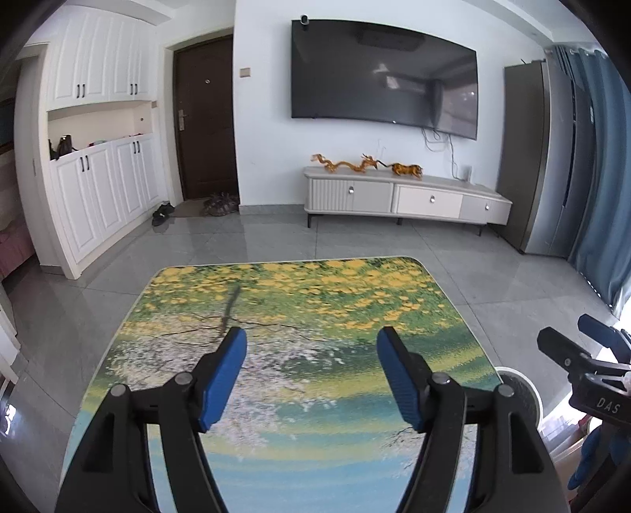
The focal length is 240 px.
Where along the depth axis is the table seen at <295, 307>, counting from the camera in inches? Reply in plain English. 15.3 in from the camera.
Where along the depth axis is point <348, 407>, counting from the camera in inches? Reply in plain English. 9.4 in from the camera.
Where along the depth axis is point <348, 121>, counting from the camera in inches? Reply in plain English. 62.9 in from the camera.
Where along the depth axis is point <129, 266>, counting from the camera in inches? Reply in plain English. 53.6 in from the camera.
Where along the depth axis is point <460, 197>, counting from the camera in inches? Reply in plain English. 62.7 in from the camera.
